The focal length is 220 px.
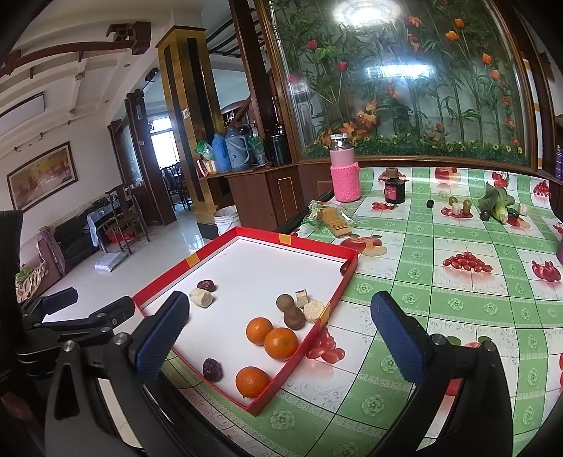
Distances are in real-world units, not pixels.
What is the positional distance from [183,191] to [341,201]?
4.141 metres

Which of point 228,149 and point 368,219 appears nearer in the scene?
point 368,219

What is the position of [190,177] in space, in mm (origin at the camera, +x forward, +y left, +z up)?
(2185, 968, 596)

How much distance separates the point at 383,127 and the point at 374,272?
1.261m

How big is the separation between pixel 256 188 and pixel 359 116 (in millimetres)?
921

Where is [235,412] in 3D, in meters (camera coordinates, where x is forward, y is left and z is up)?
(0.147, 0.041, -0.168)

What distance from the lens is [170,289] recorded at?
0.330 m

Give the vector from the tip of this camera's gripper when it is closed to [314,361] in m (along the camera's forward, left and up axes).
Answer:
(0.062, -0.035, -0.096)

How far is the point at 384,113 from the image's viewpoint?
3.589 ft

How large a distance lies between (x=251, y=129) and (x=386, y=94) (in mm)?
1148

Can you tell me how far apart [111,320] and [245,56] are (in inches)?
72.63

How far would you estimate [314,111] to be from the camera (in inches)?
53.28

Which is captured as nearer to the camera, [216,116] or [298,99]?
[298,99]

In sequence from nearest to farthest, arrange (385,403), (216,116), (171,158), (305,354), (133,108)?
(385,403), (305,354), (216,116), (133,108), (171,158)

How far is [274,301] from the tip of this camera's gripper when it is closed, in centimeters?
15.9

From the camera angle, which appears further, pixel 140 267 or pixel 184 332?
pixel 140 267

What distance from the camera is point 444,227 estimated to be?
1.136 feet

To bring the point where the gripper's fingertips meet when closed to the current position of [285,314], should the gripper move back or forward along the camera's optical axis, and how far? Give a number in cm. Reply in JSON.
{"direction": "forward", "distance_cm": 10.4}

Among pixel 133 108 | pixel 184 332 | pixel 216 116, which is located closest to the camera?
pixel 184 332

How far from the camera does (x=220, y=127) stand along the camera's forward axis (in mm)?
2055

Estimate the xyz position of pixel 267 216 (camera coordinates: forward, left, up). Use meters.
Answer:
(1.721, 0.094, 0.122)

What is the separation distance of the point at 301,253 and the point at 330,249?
0.056m

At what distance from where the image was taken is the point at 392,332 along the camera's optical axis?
0.078 meters

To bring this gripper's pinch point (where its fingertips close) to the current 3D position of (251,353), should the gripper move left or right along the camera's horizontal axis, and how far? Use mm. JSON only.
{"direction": "left", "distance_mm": 31}

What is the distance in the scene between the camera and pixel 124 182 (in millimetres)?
3854

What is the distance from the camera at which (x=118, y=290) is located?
69.58 inches

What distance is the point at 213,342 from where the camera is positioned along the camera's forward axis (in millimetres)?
226
